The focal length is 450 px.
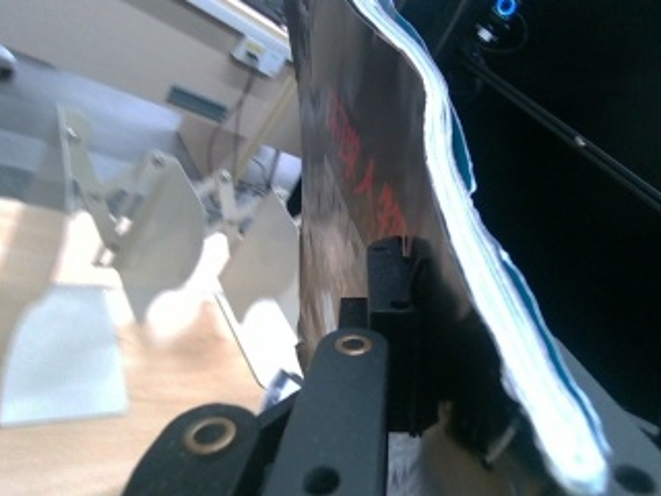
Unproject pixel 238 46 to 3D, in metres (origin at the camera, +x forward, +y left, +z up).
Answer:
(1.546, 0.309, 0.684)

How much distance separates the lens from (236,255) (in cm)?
51.5

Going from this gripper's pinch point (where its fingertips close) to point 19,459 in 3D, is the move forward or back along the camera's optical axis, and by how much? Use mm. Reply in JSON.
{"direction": "forward", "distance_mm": 194}

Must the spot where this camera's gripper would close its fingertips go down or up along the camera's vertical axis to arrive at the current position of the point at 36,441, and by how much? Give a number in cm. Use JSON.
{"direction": "down", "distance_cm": 12.4}

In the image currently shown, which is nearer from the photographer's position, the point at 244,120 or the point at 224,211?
the point at 224,211

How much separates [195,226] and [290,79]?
150.1cm

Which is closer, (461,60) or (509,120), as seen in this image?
(509,120)

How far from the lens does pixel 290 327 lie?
1.876 ft

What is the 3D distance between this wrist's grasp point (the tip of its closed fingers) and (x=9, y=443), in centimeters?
32.6

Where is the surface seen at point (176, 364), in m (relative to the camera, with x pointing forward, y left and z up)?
(0.433, 0.143, -0.110)

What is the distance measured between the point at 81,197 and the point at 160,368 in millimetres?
163

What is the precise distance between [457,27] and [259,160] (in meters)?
1.160

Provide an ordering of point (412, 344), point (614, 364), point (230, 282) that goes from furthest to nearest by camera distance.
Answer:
point (614, 364)
point (230, 282)
point (412, 344)

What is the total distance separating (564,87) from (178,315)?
1287 mm

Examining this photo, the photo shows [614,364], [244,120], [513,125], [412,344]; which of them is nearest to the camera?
[412,344]

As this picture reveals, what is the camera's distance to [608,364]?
3.744 feet

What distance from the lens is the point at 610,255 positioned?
3.811ft

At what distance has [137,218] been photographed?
41.6cm

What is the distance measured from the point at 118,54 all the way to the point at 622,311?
64.69 inches

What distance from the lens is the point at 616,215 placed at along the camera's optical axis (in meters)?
1.155

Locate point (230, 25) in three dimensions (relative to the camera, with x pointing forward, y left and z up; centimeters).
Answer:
(148.7, 32.4, 72.4)

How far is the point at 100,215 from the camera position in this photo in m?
0.405

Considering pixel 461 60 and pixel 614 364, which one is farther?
pixel 461 60

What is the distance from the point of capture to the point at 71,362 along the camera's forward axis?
375 millimetres

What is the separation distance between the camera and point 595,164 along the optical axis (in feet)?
3.909

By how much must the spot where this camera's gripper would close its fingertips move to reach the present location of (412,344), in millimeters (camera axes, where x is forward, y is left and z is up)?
(-33, 4, -10)

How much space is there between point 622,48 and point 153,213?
52.08 inches
